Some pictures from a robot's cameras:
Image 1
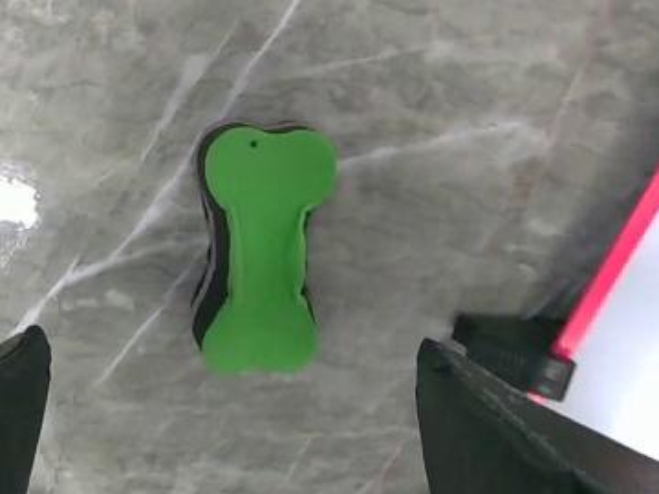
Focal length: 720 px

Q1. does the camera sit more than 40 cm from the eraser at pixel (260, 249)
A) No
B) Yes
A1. A

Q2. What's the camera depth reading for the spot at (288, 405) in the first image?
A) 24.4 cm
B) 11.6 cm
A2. A

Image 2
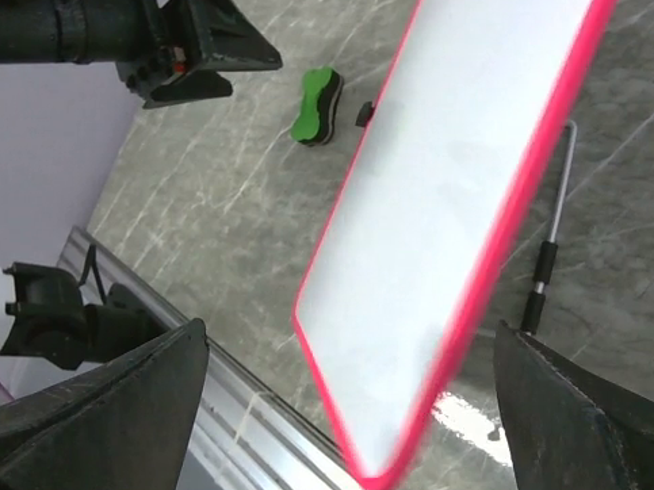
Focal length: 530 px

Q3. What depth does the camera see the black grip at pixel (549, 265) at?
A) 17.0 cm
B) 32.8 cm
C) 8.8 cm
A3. B

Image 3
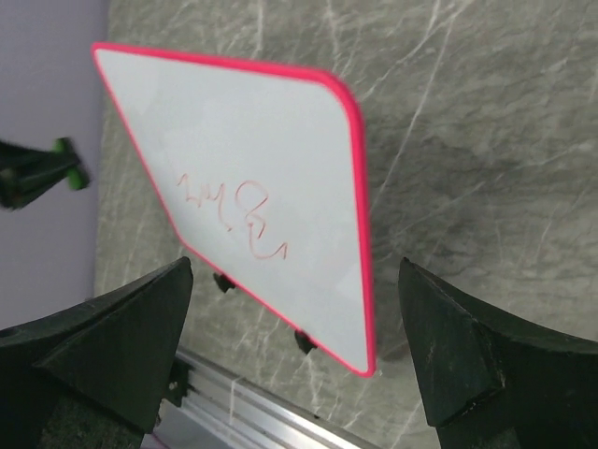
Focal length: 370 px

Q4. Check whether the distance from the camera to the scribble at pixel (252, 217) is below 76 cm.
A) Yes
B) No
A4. A

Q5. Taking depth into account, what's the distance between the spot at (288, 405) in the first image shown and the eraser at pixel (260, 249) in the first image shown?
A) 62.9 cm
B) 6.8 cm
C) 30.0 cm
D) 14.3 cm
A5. B

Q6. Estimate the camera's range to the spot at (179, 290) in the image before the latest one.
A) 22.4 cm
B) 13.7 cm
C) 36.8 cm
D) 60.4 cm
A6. D

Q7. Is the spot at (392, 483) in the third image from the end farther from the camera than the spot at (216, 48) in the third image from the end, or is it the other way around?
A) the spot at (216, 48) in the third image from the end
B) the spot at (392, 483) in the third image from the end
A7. B

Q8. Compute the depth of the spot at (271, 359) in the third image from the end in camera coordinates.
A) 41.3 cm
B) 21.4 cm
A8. B

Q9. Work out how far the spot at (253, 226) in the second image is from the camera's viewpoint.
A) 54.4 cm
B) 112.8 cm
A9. A

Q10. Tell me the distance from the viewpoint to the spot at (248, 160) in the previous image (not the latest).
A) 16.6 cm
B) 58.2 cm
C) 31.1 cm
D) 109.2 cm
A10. B

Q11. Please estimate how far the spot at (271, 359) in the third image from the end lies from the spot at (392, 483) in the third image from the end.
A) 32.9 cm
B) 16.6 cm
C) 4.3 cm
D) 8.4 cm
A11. D

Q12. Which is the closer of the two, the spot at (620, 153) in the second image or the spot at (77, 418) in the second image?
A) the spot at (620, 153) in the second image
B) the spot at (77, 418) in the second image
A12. B

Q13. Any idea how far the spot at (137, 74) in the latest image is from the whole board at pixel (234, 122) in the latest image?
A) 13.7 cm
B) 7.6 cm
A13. A

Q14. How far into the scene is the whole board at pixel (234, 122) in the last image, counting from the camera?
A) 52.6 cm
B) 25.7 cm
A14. B

